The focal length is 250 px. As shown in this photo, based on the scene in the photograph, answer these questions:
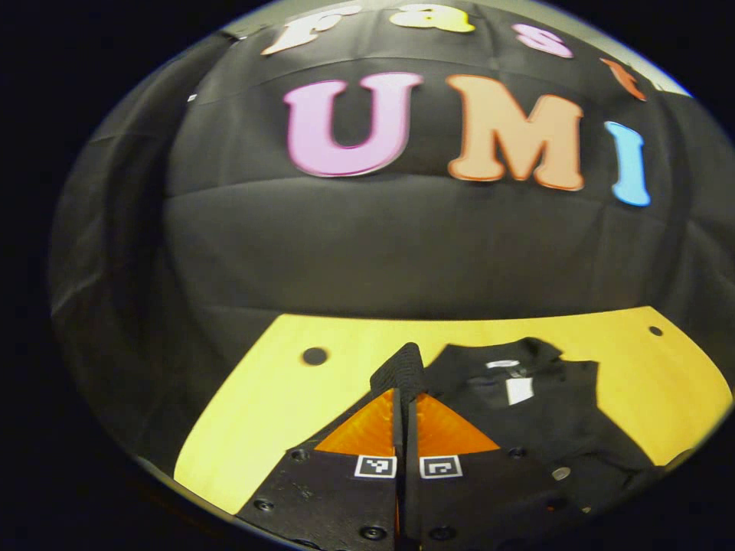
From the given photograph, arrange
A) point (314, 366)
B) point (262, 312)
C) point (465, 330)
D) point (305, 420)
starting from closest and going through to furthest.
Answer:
1. point (305, 420)
2. point (314, 366)
3. point (465, 330)
4. point (262, 312)

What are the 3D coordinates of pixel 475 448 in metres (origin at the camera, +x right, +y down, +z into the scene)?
(0.036, 0.074, 0.062)

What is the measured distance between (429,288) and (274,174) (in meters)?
0.453

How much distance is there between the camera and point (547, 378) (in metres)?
0.279

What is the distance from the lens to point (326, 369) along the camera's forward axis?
366 mm

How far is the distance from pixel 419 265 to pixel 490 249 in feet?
0.516

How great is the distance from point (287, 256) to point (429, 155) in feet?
1.268

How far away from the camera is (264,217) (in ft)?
1.653

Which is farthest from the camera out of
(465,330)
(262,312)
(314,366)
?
(262,312)

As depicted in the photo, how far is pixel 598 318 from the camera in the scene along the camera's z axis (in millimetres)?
409

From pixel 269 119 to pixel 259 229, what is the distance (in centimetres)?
31.7

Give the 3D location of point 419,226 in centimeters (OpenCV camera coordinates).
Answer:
(10.1, -11.3, 46.8)

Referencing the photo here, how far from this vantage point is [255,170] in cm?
47.7

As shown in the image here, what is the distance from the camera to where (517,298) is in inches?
18.97

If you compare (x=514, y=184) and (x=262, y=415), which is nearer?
(x=262, y=415)

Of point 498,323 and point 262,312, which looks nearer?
point 498,323

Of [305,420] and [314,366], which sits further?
[314,366]

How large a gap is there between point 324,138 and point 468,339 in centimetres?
55.5

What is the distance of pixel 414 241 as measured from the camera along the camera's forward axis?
481mm

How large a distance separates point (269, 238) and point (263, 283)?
0.415 ft

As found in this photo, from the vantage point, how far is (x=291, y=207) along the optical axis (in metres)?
0.489

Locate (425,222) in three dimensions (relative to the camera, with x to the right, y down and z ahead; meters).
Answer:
(0.113, -0.122, 0.464)

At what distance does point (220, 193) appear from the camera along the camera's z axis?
0.504 meters
